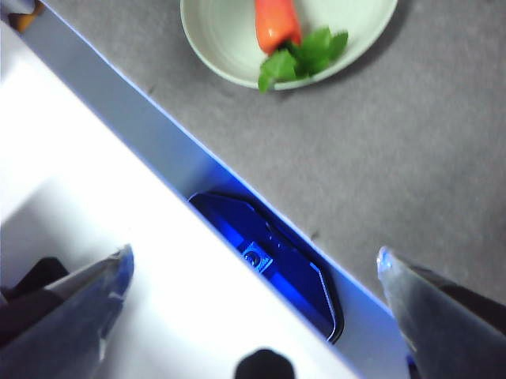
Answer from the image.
Input: What offset, measured in the gripper's frame, separates the fingertips from the carrot @ <276, 24>? A rough figure will do. Reply in plain English.
Output: The move that takes the tool tip to the carrot @ <276, 24>, in its own frame, is 1 cm to the right, 9 cm up and 21 cm forward.
Input: In which direction and by how much should the end effector translate sideways to align with the plate @ <230, 47>? A rough figure will do. Reply in plain English.
Output: The off-center distance of the plate @ <230, 47> from the gripper centerline is 3 cm to the left.
Input: Give the depth of the plate @ <230, 47> relative to the camera. A rough figure will do. Reply in plain English.
Output: In this image, the depth of the plate @ <230, 47> is roughly 35 cm.
Input: Using the camera on my hand, how far up or down is the plate @ <230, 47> from where I point? A rough figure will do. Reply in plain English.
Output: The up/down offset of the plate @ <230, 47> from the tool axis, in the gripper's own frame, is 7 cm up.
